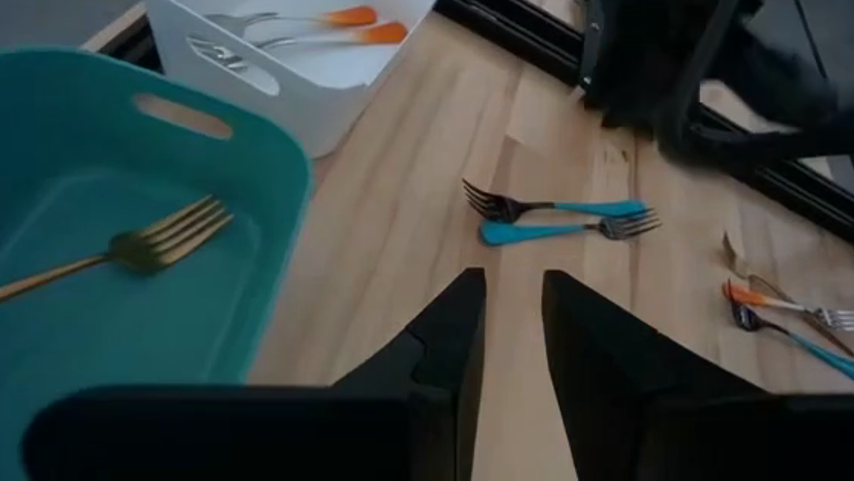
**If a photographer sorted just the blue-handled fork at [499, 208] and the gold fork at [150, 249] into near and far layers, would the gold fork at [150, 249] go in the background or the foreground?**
The foreground.

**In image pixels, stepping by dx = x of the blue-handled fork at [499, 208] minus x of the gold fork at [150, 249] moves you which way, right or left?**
Right.

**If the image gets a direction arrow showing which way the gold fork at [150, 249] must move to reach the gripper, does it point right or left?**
Right.

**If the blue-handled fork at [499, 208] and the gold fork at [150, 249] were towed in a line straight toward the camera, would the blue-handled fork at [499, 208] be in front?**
No.

